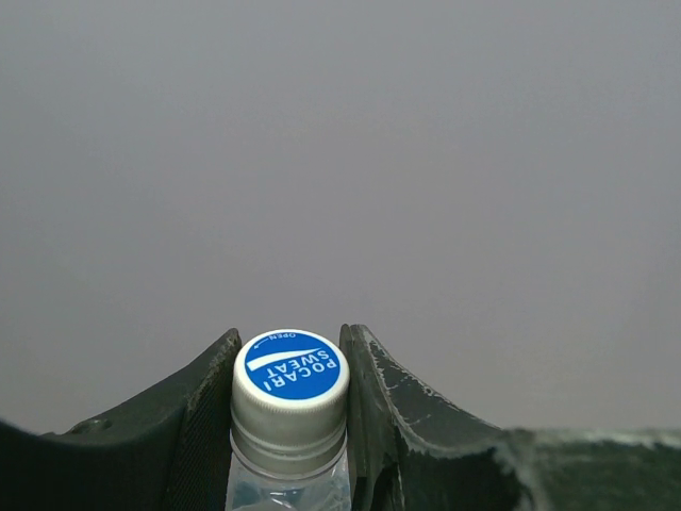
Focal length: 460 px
How far is point (68, 425) from me, looking through this camera?
(a) 117.2 cm
(b) 69.1 cm
(c) 40.7 cm
c
Estimate, in the real 3D scene, the distance from point (266, 135) to point (229, 319).
(a) 7.5 cm
(b) 15.8 cm
b
I want to know how far point (334, 306) is from the camera.
(a) 73.2 cm
(b) 39.8 cm
(c) 21.6 cm
b
How far is point (679, 65) from where the picture was taken?
(a) 21.1 cm
(b) 35.8 cm
b
Range to point (364, 230)?
(a) 21.0 cm
(b) 38.0 cm
b
In this image, is point (450, 110) over 10 cm away from the camera?
(a) Yes
(b) No
a
So how far away from us is point (229, 319) in this picture?
(a) 4.9 cm
(b) 39.3 cm
(c) 9.8 cm
(d) 19.6 cm
b
